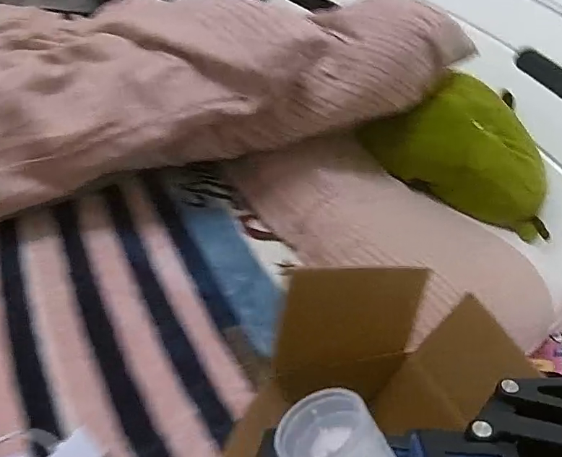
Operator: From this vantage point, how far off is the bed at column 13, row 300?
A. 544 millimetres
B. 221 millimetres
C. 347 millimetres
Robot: C. 347 millimetres
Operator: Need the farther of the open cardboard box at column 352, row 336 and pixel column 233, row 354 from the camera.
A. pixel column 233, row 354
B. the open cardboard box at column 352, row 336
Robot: A. pixel column 233, row 354
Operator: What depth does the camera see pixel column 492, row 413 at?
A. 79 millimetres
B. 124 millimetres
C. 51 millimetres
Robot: B. 124 millimetres
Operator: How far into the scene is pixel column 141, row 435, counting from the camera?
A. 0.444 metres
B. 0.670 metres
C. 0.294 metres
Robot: C. 0.294 metres
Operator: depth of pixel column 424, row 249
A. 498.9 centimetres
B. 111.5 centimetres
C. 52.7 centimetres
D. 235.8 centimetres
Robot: C. 52.7 centimetres
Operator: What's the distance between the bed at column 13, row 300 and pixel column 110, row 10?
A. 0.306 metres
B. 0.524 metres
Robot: B. 0.524 metres
